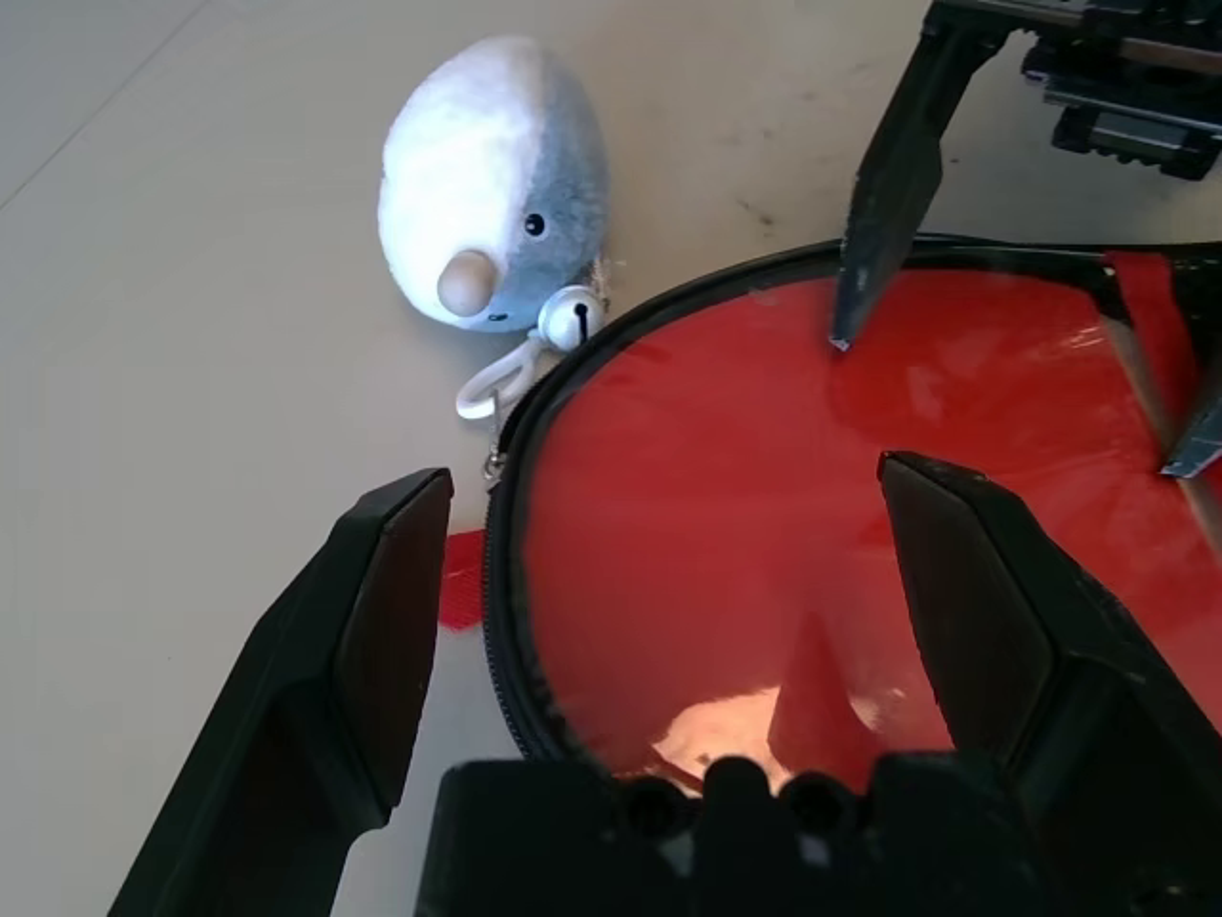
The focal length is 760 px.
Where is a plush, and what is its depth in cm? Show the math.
Position in the image: (493, 157)
Edge pixels: (492, 39), (492, 331)
Size in pixels = 331 - 39 = 292 px
Physical size ≈ 8.3 cm
Distance = focal length × physical size / size in pixels = 760 × 8.3 / 292 = 21.6 cm
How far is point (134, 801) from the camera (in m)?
0.17
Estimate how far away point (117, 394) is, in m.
0.24
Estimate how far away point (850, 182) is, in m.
0.27
